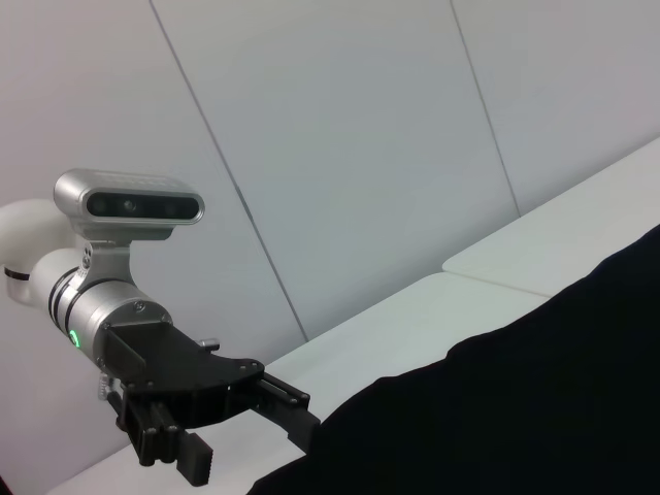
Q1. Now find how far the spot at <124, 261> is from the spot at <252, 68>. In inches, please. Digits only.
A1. 15.6

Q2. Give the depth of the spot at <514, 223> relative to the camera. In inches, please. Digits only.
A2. 36.8

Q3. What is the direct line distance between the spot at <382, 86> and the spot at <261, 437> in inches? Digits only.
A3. 19.4

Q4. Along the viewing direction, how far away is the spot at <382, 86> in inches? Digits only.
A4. 34.0

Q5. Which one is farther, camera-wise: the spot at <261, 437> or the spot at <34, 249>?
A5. spot at <261, 437>

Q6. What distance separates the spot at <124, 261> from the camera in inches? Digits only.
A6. 19.3

